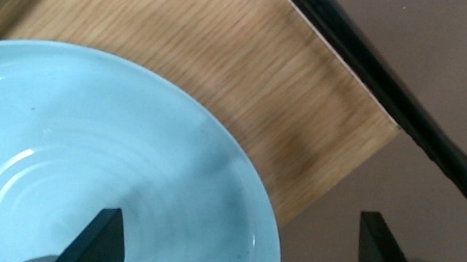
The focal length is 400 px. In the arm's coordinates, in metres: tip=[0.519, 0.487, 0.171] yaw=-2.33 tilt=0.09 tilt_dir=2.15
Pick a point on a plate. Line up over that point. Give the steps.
Plate: pixel (57, 131)
Spot straight below the gripper: (247, 209)
Error right in the image ≈ -0.078 m
Error up in the image ≈ 0.036 m
Image right, in the arm's axes = (cos(yaw), sin(yaw)) = (cos(-2.33), sin(-2.33)) = (-0.688, -0.725)
Image up, in the arm's axes = (-sin(yaw), cos(yaw)) = (0.725, -0.688)
Move = error right × image right + error up × image up = -0.078 × (-0.688, -0.725) + 0.036 × (0.725, -0.688) = (0.080, 0.032) m
Target = tip + move = (0.519, 0.487) + (0.080, 0.032) = (0.599, 0.519) m
Distance to move = √(0.080² + 0.032²) = 0.086 m
Lined up to begin with (within 0.02 m)? 0.086 ≥ 0.02, so no
